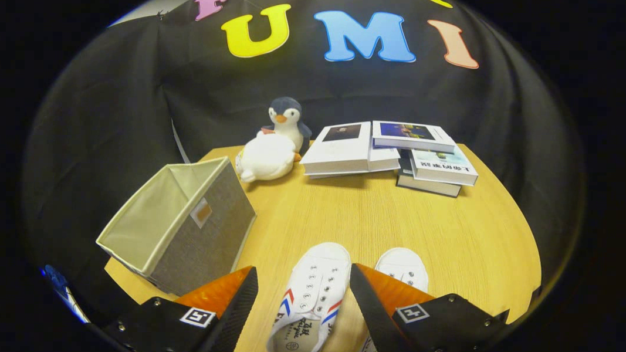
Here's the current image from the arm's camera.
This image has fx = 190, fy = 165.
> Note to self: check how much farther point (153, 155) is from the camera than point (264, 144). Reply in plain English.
Depth difference is 29.1 cm.
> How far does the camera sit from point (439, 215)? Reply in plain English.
It's 33.5 cm away.
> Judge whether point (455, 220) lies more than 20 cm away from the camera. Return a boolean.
True
